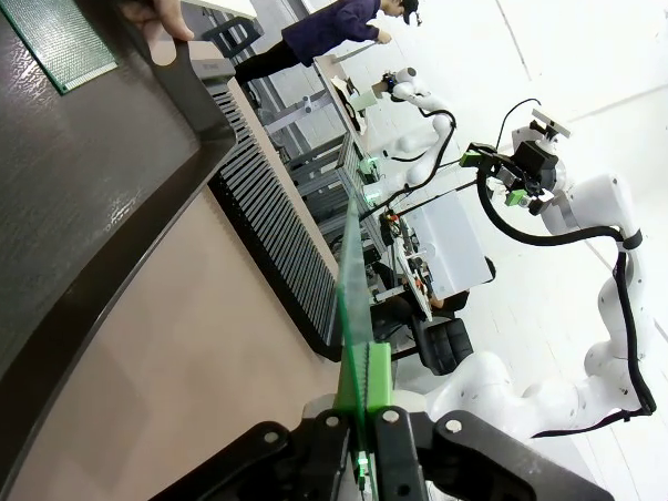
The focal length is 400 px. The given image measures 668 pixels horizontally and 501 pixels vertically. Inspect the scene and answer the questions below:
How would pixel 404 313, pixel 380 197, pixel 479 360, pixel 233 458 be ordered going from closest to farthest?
pixel 233 458 → pixel 479 360 → pixel 380 197 → pixel 404 313

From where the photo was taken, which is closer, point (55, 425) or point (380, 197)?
point (55, 425)

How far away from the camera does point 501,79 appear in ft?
11.610

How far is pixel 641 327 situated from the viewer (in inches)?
24.84

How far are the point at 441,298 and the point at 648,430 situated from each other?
180.4 centimetres

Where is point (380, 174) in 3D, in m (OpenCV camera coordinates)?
(0.326, -0.532, 2.775)

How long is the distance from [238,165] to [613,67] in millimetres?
4455

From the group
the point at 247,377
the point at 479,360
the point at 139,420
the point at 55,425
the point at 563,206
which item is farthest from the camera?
the point at 479,360

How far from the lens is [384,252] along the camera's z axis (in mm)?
2512

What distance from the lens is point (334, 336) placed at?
62.6 cm

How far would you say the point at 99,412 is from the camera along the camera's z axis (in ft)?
0.751

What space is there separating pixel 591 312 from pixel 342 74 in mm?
3008

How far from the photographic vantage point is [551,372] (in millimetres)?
3059

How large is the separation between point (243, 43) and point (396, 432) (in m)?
3.380

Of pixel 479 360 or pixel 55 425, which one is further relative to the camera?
pixel 479 360

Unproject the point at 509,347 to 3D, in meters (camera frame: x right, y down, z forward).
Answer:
(1.632, 0.895, 3.433)

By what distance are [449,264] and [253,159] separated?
2.056 m

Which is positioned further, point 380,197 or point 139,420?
point 380,197

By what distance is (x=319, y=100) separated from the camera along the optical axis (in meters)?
2.071

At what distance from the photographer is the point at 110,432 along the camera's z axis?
23.0 centimetres

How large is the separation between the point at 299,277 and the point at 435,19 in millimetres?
3688

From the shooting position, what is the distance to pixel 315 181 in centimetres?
226.7

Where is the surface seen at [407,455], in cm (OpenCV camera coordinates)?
(2.2, 6.1, 10.9)
